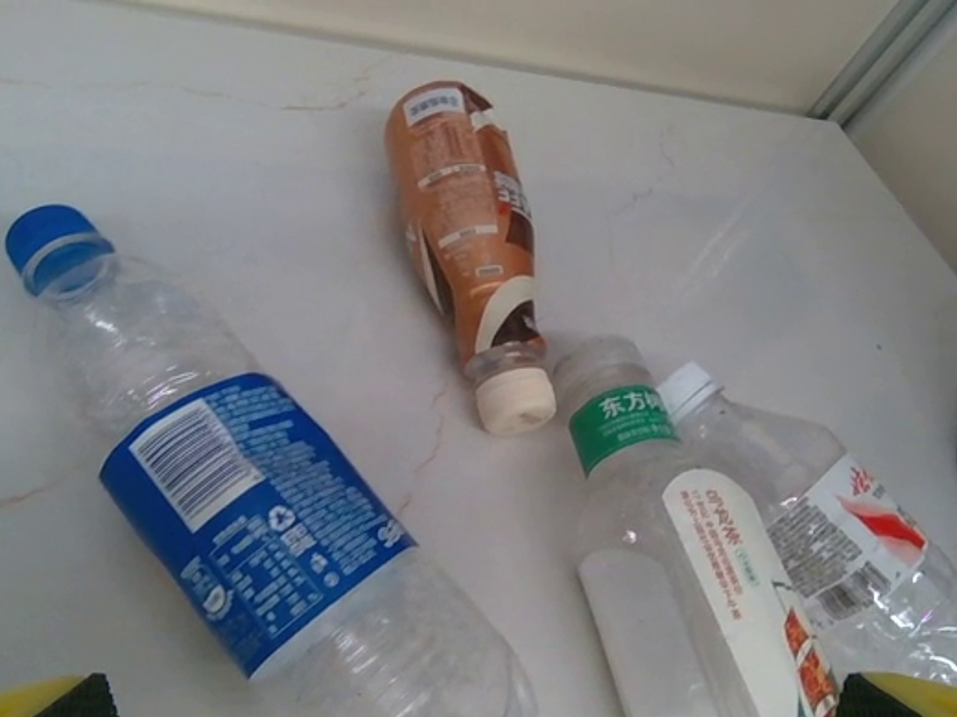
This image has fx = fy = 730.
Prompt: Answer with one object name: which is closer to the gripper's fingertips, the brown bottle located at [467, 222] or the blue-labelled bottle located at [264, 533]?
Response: The blue-labelled bottle

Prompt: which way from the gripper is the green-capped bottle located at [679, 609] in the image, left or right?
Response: Right

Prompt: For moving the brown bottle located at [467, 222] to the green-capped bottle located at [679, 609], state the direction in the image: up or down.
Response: Down

